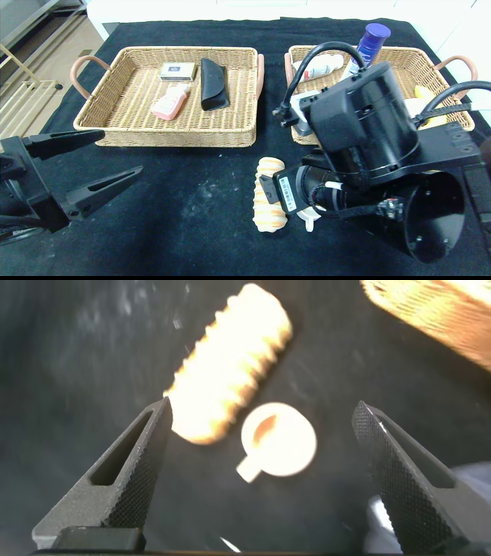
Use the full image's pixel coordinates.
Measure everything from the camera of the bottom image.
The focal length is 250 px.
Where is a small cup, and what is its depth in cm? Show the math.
Location: (277, 440)
Edges: (268, 403), (280, 476)
Size in pixels = √((280 - 268)² + (476 - 403)²) = 74 px
Physical size ≈ 6.1 cm
Distance = focal length · physical size / size in pixels = 250 · 6.1 / 74 = 20.6 cm
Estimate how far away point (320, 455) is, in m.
0.24
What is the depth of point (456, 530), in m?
0.07
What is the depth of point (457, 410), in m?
0.22
